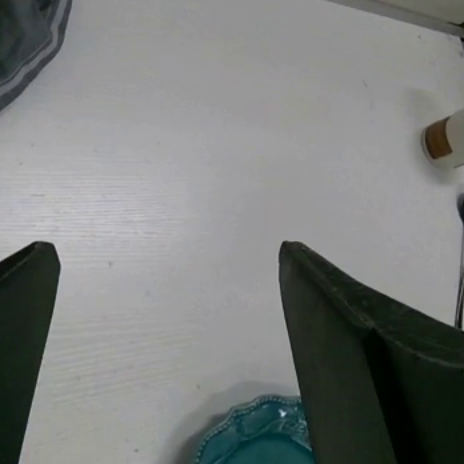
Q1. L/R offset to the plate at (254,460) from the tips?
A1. 2.5 in right.

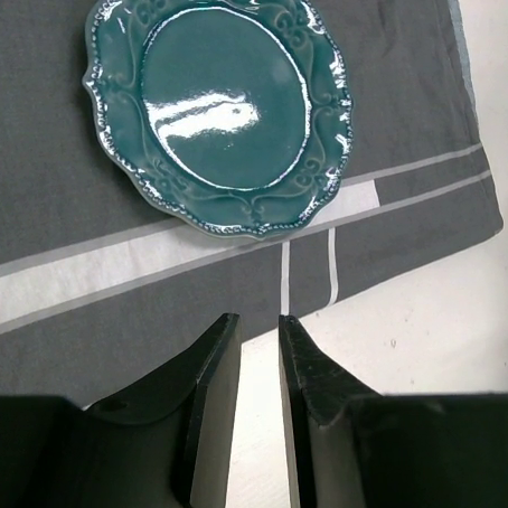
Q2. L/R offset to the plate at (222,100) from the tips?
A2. 1.2 in left.

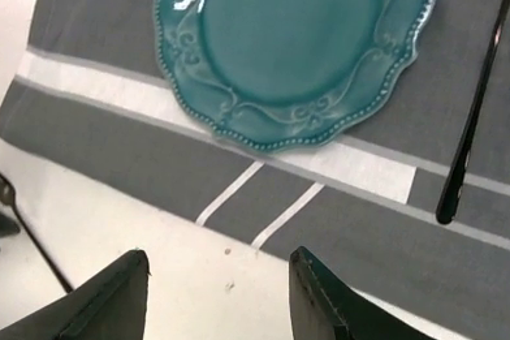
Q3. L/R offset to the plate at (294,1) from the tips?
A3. 1.9 in right.

